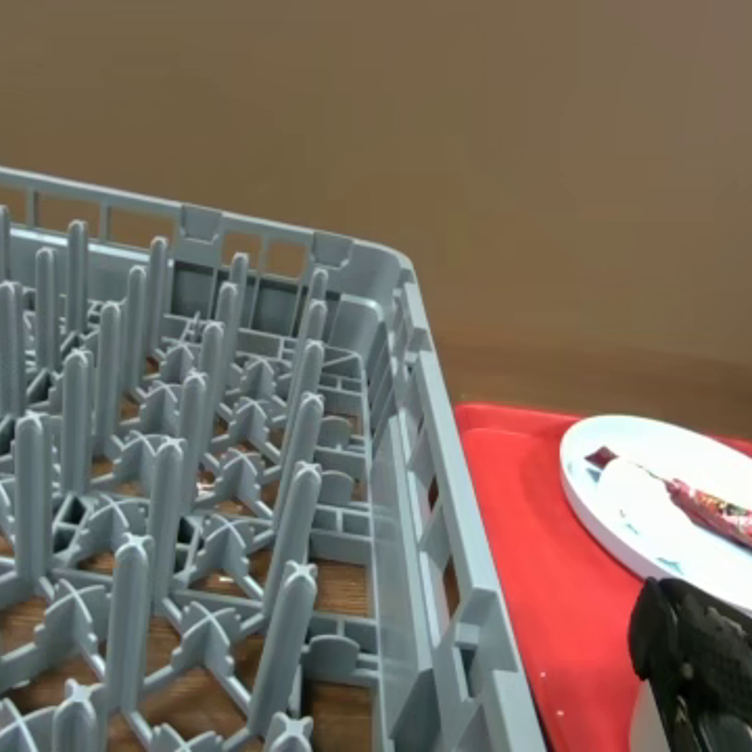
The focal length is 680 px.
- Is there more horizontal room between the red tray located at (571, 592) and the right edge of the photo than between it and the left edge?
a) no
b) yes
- a
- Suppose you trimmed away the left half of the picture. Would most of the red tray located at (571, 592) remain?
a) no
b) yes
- b
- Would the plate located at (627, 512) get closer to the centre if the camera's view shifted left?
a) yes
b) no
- b
